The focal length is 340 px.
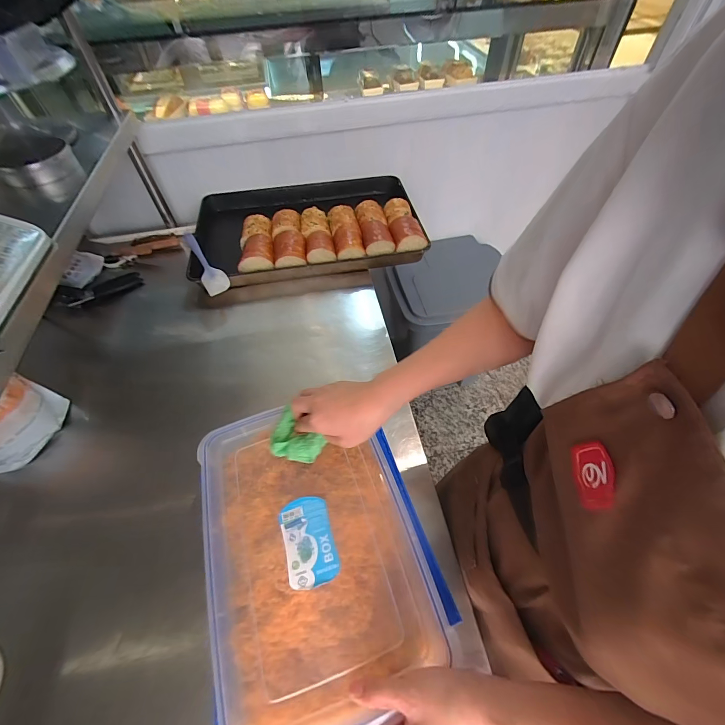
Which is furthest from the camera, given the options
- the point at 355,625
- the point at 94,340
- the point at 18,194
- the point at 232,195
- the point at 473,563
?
the point at 232,195

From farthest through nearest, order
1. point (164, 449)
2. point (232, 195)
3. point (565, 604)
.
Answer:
point (232, 195) > point (164, 449) > point (565, 604)

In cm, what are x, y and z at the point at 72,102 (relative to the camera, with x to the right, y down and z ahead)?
(-114.0, -102.0, 135.1)

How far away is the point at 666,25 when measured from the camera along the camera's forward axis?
95.6cm

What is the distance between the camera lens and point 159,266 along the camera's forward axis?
1.025 m

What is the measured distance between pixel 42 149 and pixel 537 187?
140.1cm

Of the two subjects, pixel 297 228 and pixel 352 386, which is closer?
pixel 352 386

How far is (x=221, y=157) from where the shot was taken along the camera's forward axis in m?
1.013

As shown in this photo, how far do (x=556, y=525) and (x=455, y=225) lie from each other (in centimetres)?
128.5

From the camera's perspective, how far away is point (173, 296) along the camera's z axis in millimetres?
1078

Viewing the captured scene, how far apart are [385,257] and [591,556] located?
2.445ft

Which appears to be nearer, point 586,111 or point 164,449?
point 164,449

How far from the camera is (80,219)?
102.8cm

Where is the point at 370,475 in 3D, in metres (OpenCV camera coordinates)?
(0.011, 0.159, 0.484)

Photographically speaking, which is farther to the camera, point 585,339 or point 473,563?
point 473,563

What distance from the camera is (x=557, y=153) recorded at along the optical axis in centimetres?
114.8

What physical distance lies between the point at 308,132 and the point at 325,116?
0.214 feet

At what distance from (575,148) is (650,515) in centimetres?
134.8

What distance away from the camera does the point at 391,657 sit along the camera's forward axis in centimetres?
36.1

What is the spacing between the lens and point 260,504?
446 millimetres

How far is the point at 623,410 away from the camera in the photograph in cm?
20.3

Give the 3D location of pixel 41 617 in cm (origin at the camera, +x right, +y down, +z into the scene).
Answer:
(-63.0, 50.0, 67.5)

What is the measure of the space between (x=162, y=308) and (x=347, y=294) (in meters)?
0.632
